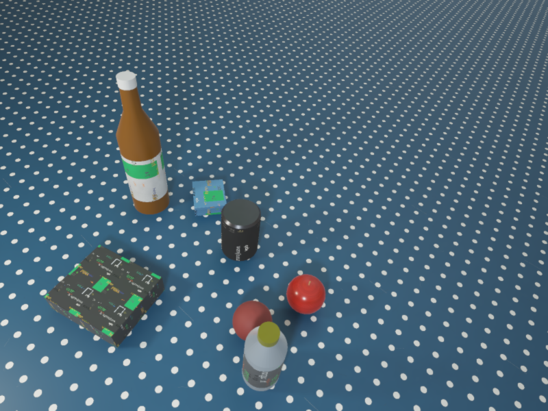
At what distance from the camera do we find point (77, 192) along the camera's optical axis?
2.691 feet

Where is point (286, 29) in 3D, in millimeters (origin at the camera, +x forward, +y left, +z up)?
(1536, -53, 733)

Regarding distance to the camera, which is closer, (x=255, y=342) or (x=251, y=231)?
(x=255, y=342)

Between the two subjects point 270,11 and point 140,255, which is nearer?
point 140,255

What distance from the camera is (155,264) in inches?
28.19

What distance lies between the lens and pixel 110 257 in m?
0.668

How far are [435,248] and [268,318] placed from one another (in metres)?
0.430

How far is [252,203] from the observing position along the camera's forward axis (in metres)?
0.701

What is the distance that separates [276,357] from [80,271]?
37.8 cm

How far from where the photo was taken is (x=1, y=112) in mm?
983

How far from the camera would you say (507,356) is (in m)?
0.660

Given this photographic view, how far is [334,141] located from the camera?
1043 mm

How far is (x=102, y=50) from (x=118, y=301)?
39.44 inches

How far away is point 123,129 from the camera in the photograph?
25.73 inches

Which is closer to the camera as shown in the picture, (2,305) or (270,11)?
(2,305)

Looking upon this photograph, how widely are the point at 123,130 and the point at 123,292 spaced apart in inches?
11.05

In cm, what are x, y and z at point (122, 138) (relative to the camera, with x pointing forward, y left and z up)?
(66.0, 26.9, 12.0)
